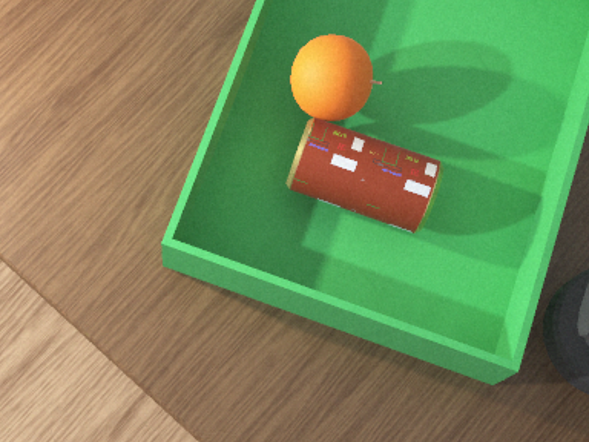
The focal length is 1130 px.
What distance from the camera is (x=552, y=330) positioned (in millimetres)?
968

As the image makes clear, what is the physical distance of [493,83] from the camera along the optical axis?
105.8 centimetres

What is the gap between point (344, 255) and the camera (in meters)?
0.997

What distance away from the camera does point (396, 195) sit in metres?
0.953

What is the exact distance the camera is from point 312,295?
91.0cm

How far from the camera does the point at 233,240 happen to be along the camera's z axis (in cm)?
99.1

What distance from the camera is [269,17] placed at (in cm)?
105.5

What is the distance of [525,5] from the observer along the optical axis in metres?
1.084

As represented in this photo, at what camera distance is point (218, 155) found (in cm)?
101.2
